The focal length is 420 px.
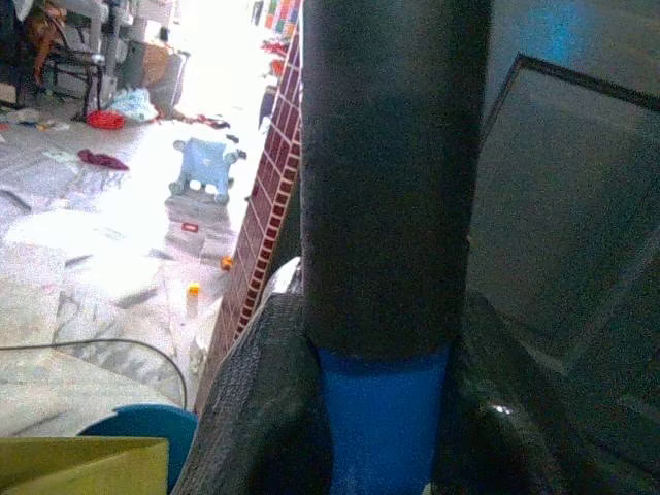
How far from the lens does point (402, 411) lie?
6.3 centimetres

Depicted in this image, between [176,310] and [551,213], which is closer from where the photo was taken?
[551,213]

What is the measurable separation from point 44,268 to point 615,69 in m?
1.39

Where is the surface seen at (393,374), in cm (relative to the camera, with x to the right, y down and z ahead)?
(0.9, 2.0, 6.2)

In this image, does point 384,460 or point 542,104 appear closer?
point 384,460

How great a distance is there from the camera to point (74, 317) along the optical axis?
108.9 cm

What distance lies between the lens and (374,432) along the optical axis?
0.06 metres

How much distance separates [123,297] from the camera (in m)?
1.21

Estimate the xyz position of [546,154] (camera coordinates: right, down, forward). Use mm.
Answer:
(237, -97, 464)

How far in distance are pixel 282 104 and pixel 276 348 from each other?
0.60m

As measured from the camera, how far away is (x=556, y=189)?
1.537ft

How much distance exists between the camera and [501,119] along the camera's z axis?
0.47 meters

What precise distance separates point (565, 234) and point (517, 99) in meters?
0.16

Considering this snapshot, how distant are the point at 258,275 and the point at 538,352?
37.9cm

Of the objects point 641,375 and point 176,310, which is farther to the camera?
point 176,310

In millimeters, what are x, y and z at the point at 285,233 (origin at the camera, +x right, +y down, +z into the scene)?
(-63, -12, 575)

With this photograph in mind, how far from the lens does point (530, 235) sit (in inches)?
19.27

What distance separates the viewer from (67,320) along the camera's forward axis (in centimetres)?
107.2

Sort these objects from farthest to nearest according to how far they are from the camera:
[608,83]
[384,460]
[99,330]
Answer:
[99,330] > [608,83] > [384,460]

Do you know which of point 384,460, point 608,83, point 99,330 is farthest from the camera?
point 99,330

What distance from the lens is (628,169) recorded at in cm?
44.0

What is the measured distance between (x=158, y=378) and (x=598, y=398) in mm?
895

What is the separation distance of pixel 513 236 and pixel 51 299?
1.15 m
